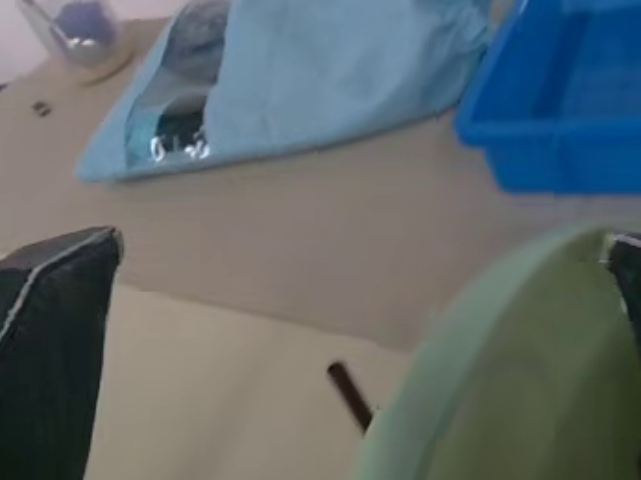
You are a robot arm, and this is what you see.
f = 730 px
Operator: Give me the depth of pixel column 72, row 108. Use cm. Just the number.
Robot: 79.1
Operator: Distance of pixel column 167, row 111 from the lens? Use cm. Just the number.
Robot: 58.8
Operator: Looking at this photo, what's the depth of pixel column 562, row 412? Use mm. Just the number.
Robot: 151
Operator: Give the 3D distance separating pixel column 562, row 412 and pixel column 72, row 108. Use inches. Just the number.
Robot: 29.1
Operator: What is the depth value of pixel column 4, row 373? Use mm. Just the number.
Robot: 66
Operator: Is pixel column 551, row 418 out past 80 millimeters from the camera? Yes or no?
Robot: yes
